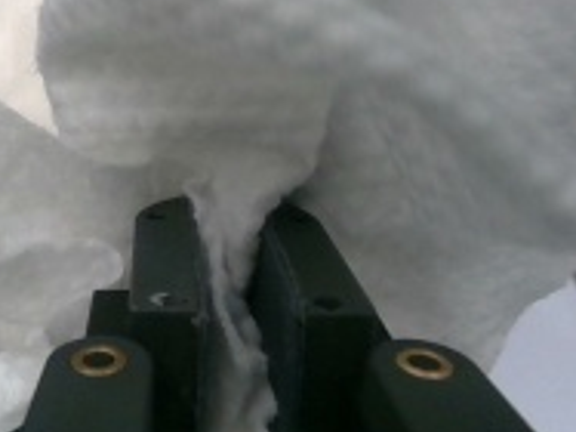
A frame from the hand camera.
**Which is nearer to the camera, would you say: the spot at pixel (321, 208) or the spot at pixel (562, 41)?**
Going with the spot at pixel (562, 41).

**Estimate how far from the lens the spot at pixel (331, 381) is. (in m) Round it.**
It's roughly 0.08 meters from the lens.

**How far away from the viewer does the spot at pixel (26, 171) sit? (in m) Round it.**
Looks like 0.12 meters.

